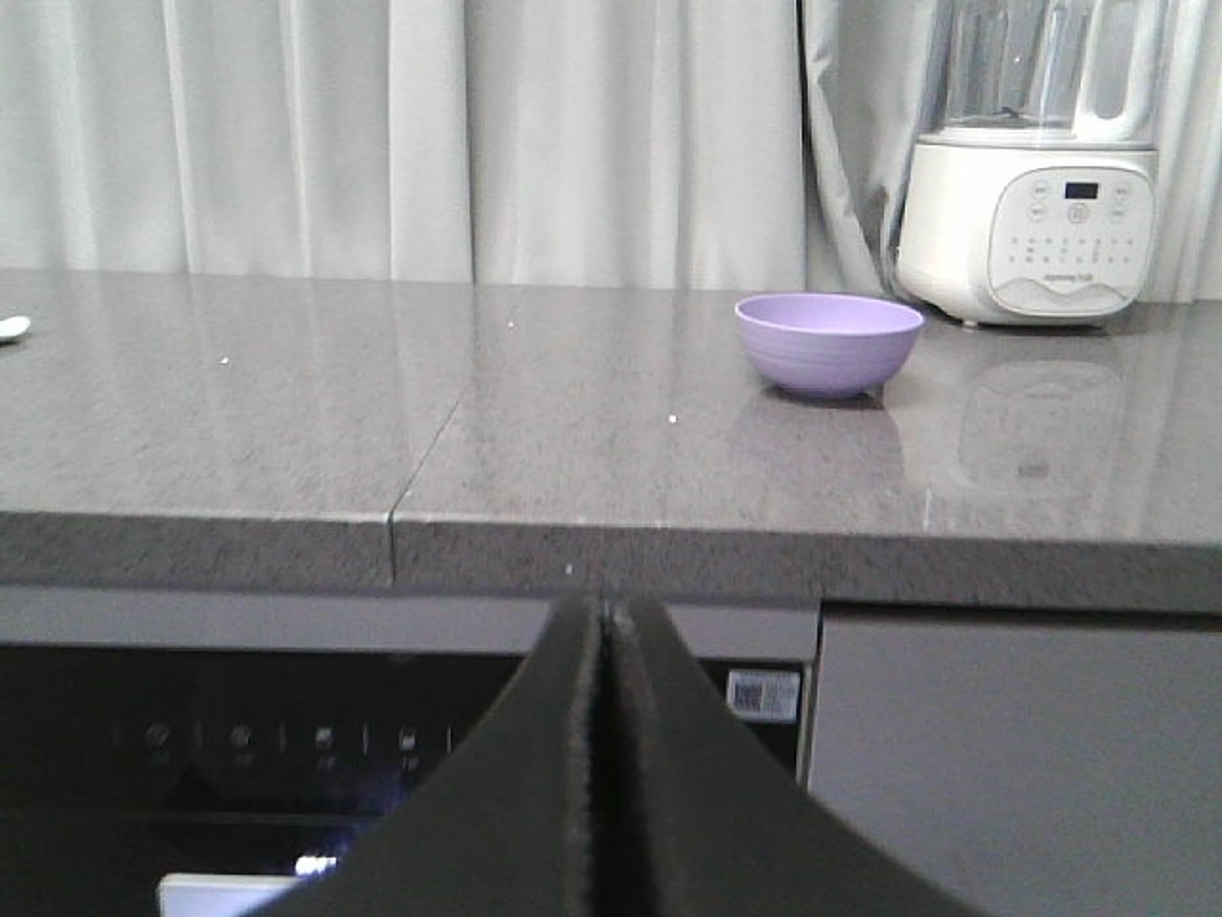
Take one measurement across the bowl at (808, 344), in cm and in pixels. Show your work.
Real size ~ 11.3 cm
Edges: (743, 341), (909, 350)
Size in pixels = sqrt((909 - 743)**2 + (350 - 341)**2) = 166 px
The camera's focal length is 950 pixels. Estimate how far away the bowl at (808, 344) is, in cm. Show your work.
Distance from the camera = focal length * real size / size in pixels = 950 * 11.3 / 166 = 64.7 cm
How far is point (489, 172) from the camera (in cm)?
106.2
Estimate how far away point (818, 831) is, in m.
0.070
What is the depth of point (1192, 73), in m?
0.978
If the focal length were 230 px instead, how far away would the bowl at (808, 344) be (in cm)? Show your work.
Distance from the camera = focal length * real size / size in pixels = 230 * 11.3 / 166 = 15.7 cm
